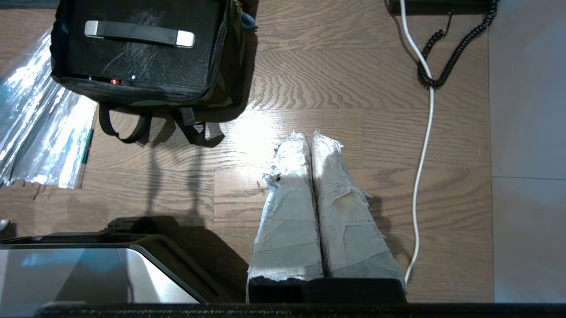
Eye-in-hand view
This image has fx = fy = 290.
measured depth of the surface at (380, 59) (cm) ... 63.6
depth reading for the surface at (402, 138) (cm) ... 62.7
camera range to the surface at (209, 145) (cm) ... 64.8
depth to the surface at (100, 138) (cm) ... 65.7
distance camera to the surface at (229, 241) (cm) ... 63.8
